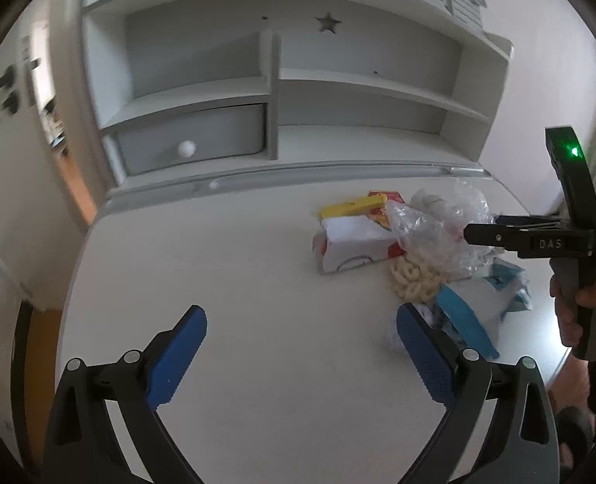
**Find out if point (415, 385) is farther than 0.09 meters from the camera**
Yes

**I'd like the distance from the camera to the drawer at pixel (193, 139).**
0.296 meters

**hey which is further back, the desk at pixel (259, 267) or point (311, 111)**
Point (311, 111)

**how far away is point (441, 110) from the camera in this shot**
0.474 meters

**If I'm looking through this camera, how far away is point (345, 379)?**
0.151 meters

